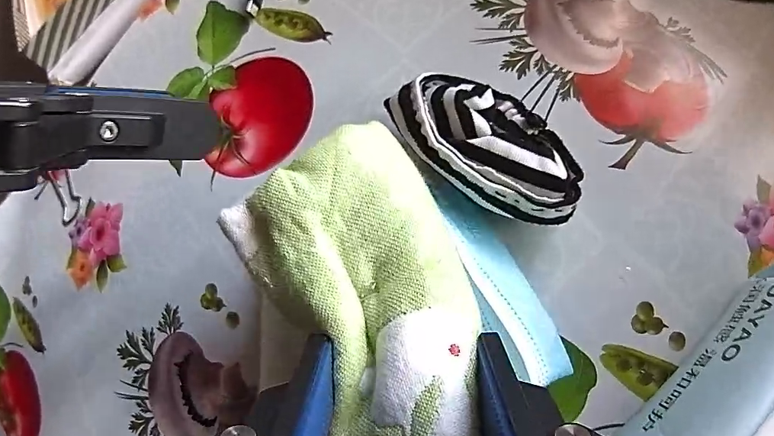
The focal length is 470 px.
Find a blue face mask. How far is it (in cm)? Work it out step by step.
Location: (508, 301)
Edge pixels: (428, 180), (551, 380)
Size in the image = √((551 - 428)² + (380 - 180)²) = 235 px
Physical size ≈ 8.2 cm
Depth = focal length · physical size / size in the image = 470 · 8.2 / 235 = 16.4 cm
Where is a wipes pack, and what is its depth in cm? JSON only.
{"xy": [758, 376], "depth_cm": 10.1}
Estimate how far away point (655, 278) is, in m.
0.17
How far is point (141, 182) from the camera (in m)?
0.23
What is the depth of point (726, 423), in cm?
9.9
